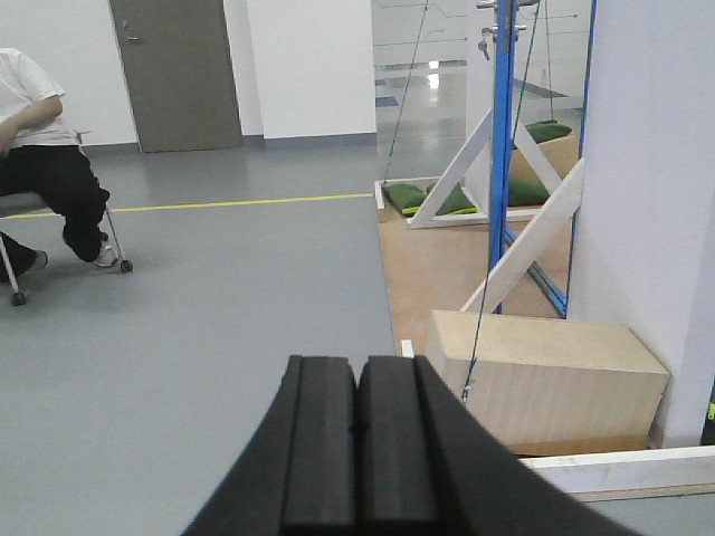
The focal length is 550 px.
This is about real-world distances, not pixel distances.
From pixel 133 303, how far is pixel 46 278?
0.623 meters

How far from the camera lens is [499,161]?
168.3cm

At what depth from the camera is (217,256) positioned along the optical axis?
2.727 metres

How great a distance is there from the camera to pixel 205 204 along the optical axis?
355.5 centimetres

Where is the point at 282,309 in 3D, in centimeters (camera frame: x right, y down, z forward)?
(-29.0, 23.7, 216.9)

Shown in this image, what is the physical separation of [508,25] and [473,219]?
1.358 meters

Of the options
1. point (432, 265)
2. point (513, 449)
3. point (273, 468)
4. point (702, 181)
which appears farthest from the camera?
point (432, 265)

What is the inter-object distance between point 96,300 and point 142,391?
79.2 centimetres

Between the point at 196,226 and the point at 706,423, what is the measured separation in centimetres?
262.2

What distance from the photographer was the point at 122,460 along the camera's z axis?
1.450m

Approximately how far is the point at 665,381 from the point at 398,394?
131.8 centimetres

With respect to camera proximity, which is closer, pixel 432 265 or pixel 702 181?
pixel 702 181

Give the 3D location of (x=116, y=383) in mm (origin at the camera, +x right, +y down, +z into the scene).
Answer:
(-763, 428, 1779)

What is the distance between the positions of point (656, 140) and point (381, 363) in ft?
4.281

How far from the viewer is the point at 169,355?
1.914 m

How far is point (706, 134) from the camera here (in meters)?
1.032

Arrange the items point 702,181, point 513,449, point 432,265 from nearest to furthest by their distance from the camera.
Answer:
point 702,181 < point 513,449 < point 432,265

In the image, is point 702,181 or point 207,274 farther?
point 207,274

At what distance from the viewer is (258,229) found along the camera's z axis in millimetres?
3044

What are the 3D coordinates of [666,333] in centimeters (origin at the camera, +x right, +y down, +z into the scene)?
(68.0, 18.4, 122.4)

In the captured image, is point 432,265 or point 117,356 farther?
point 432,265

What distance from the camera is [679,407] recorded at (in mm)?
1227

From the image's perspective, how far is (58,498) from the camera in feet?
4.391
